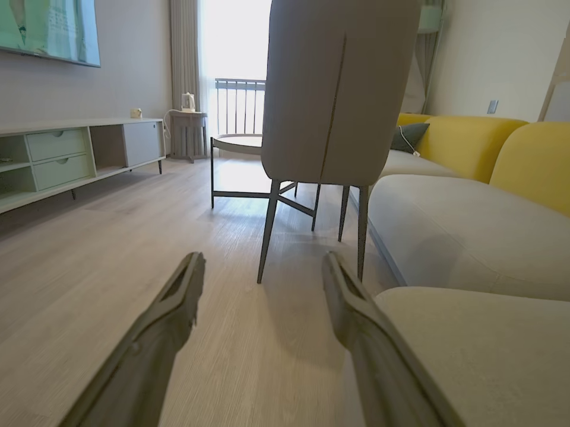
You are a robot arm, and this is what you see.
Estimate the camera's range to the spot at (278, 325).
A) 0.92 m
B) 0.44 m
C) 0.22 m
D) 0.10 m
=> A
Is the spot at (487, 15) nearer to the point the photo was taken from than the spot at (20, 50)?
A) No
B) Yes
=> A
Please compare the spot at (142, 197) and the spot at (133, 86) and say which is nearer to the camera.
A) the spot at (142, 197)
B) the spot at (133, 86)
=> A
What's the range from the camera to the spot at (516, 252)?
A) 0.37 m
B) 2.63 m
C) 1.37 m
D) 0.71 m
=> D
In three-dimensional space, how far apart are the spot at (516, 252) and the spot at (133, 86)?
A) 3.38 m
B) 6.68 m
=> A
Between the spot at (444, 104) and the spot at (487, 15), what's the distance?
A) 0.53 m
B) 0.82 m
=> B
If I'm looking through this camera, how far away is the spot at (444, 104)?
A) 2.11 m
B) 3.13 m
=> B
